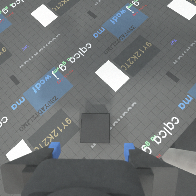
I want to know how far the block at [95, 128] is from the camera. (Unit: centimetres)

Maybe 23.2 cm.

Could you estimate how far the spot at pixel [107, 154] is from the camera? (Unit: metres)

Its depth is about 0.248 m.

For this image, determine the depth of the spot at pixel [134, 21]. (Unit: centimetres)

32.0 cm from the camera.

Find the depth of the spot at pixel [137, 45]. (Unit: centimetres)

I'd estimate 30.2 cm.

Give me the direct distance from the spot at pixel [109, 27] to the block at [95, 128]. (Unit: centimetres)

Just about 22.8 cm.

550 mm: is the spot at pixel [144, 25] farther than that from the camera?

Nope.

